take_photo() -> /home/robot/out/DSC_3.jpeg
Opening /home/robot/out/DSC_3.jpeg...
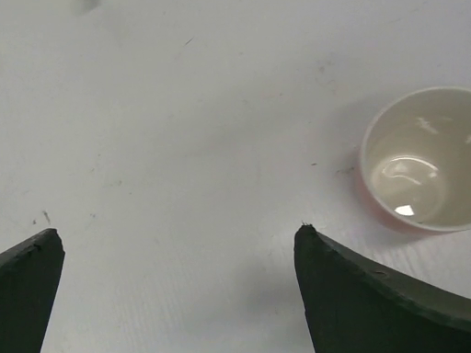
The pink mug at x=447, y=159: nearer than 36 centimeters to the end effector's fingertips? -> yes
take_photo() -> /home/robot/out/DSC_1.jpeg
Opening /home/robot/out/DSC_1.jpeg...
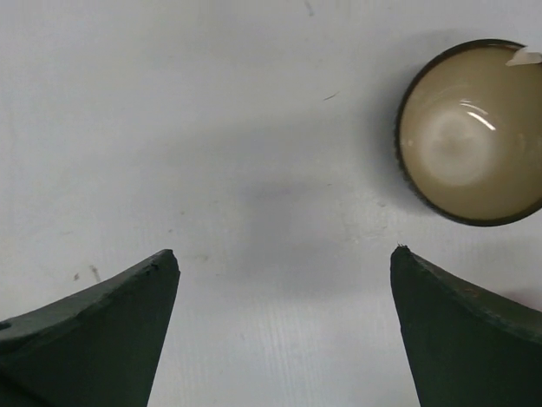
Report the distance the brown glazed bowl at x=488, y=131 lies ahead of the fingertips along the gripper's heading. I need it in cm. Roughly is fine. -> about 13 centimeters
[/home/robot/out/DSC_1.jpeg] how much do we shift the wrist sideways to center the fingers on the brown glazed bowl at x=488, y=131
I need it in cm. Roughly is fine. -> right 15 centimeters
